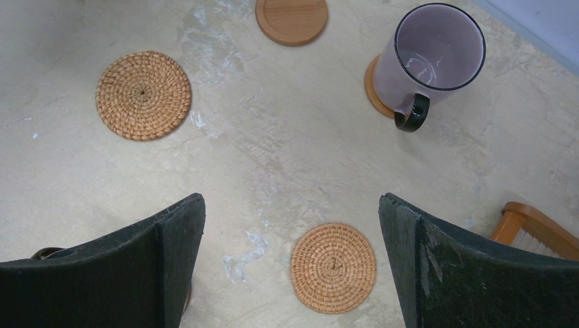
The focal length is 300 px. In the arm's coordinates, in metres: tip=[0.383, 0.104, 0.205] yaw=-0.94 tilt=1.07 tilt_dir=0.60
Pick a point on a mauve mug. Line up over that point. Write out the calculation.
Mauve mug: at (431, 61)
Going straight down, the gripper lands at: (284, 210)
Error right in the image ~ 0.173 m
Error up in the image ~ 0.176 m
Image right, in the arm's axes = (cos(yaw), sin(yaw)) = (cos(-0.94), sin(-0.94)) = (0.590, -0.808)
Image up, in the arm's axes = (-sin(yaw), cos(yaw)) = (0.808, 0.590)
Move = error right * image right + error up * image up = 0.173 * (0.590, -0.808) + 0.176 * (0.808, 0.590) = (0.244, -0.036) m
Goal = tip + move = (0.383, 0.104) + (0.244, -0.036) = (0.627, 0.068) m
Length of the move = sqrt(0.244**2 + (-0.036)**2) = 0.247 m
Lined up already (within 0.02 m)? 0.247 >= 0.02, so no
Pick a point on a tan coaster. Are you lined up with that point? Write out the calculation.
Tan coaster: at (143, 88)
Going straight down, the gripper lands at: (284, 210)
Error right in the image ~ -0.166 m
Error up in the image ~ 0.140 m
Image right, in the arm's axes = (cos(yaw), sin(yaw)) = (cos(-0.94), sin(-0.94)) = (0.590, -0.808)
Image up, in the arm's axes = (-sin(yaw), cos(yaw)) = (0.808, 0.590)
Move = error right * image right + error up * image up = -0.166 * (0.590, -0.808) + 0.140 * (0.808, 0.590) = (0.015, 0.217) m
Goal = tip + move = (0.383, 0.104) + (0.015, 0.217) = (0.398, 0.321) m
Length of the move = sqrt(0.015**2 + 0.217**2) = 0.218 m
Lined up (within 0.02 m)? 0.218 >= 0.02, so no
